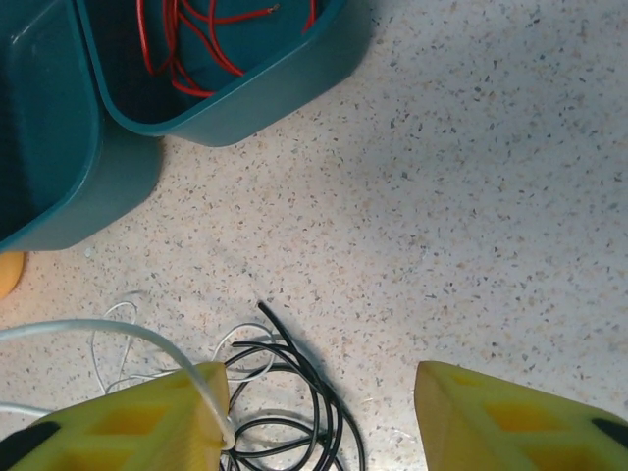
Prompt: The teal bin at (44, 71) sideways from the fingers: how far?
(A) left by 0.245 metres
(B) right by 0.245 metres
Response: A

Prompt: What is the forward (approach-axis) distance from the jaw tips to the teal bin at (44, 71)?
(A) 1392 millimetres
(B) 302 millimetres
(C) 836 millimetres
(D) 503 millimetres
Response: B

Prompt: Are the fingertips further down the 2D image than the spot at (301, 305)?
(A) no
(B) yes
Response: B

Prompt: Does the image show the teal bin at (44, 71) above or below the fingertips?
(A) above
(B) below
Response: A

